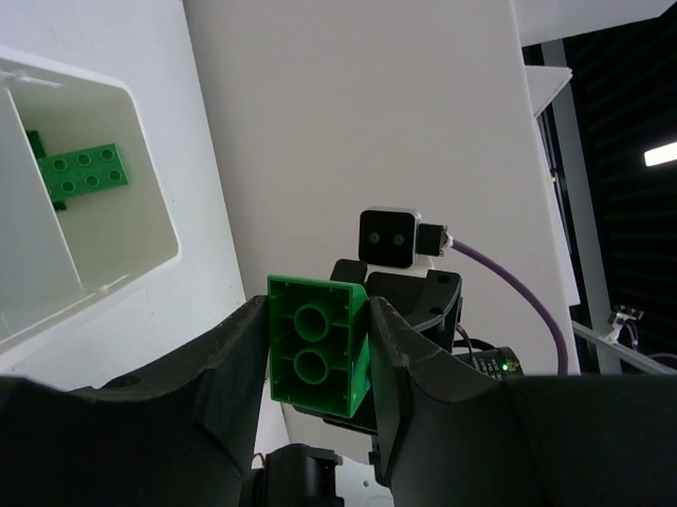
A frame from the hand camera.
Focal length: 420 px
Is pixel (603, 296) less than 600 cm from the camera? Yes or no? yes
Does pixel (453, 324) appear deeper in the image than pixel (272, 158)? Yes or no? no
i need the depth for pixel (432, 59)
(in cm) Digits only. 68.5
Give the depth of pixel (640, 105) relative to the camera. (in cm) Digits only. 258.3
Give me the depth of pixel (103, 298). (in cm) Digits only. 24.3
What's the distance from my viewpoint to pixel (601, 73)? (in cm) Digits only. 290.6
